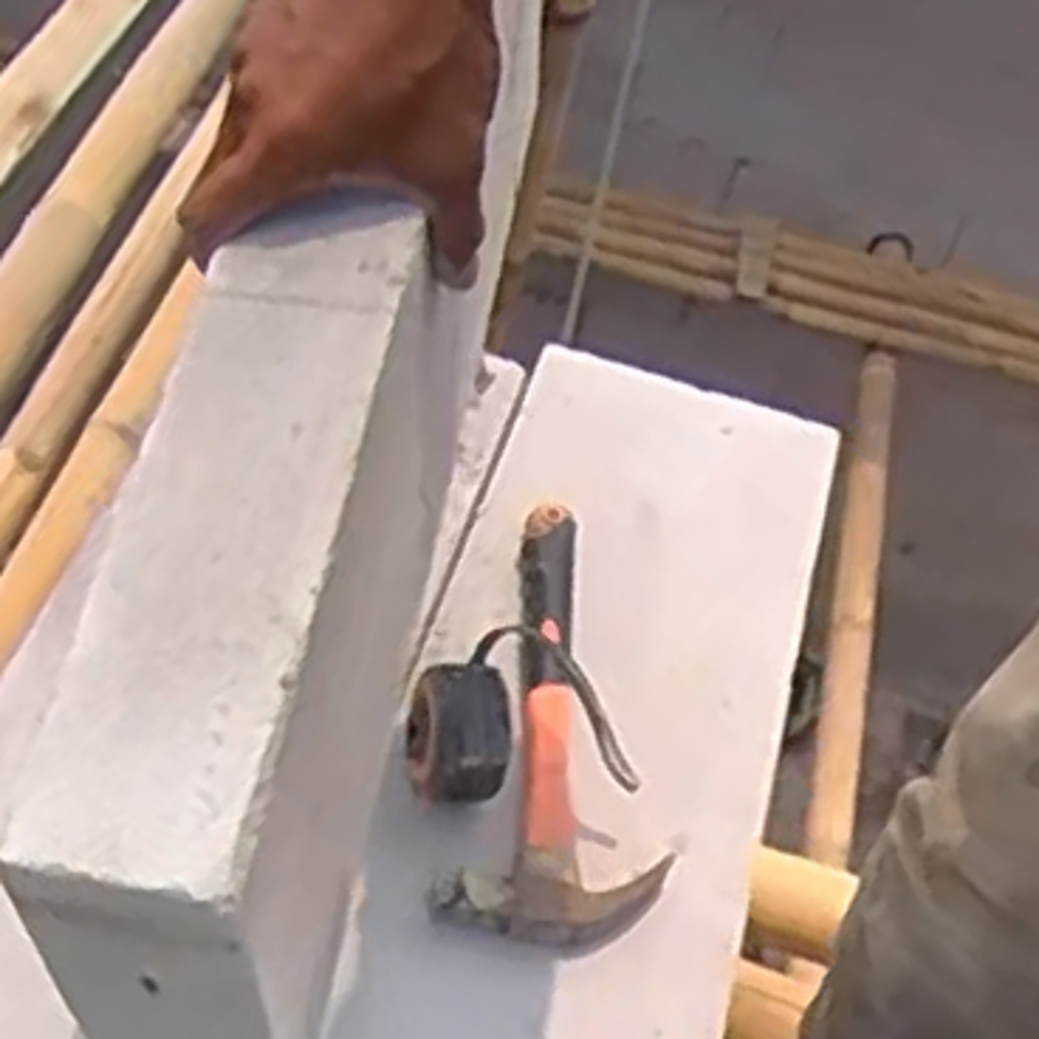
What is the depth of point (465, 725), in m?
0.793
